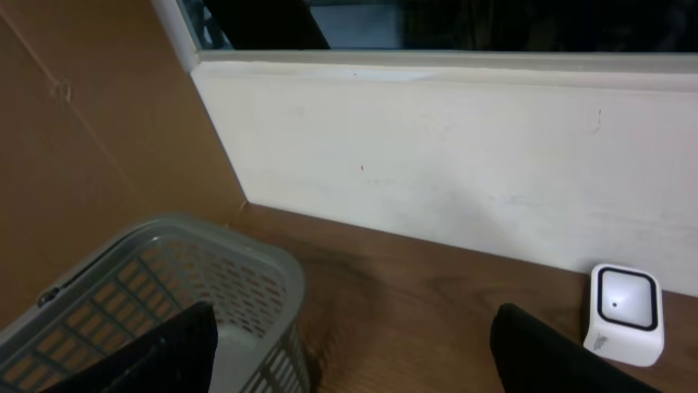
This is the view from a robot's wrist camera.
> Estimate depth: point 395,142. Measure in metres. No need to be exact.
0.62 metres
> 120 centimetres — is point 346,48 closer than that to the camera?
Yes
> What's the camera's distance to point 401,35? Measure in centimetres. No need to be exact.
56 centimetres
